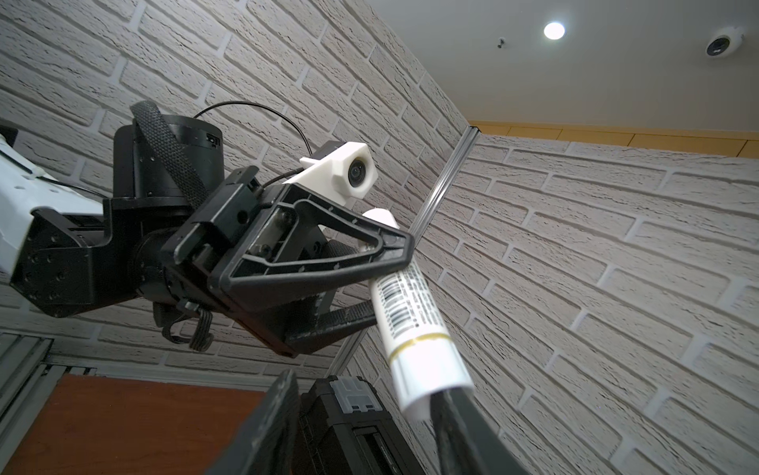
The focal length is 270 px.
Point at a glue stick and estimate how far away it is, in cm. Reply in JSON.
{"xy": [407, 292], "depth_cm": 10.6}
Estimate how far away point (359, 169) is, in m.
0.20
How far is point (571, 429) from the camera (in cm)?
48.2
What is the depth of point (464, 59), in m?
0.67
